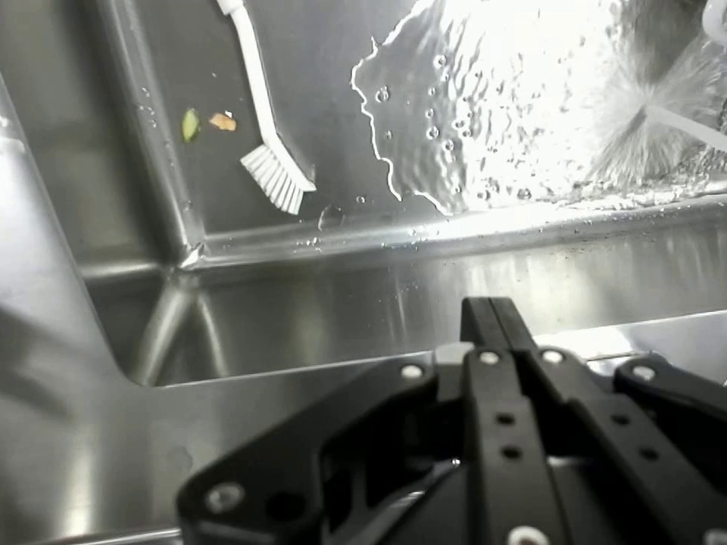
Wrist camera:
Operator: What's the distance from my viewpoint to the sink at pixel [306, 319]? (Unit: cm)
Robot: about 43.4 cm
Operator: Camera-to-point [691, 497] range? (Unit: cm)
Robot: about 7.5 cm
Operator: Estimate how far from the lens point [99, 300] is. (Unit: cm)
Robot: about 35.3 cm
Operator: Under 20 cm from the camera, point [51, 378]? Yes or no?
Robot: no
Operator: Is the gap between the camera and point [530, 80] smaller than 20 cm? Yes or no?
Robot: no
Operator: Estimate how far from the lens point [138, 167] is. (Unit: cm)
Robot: about 44.3 cm
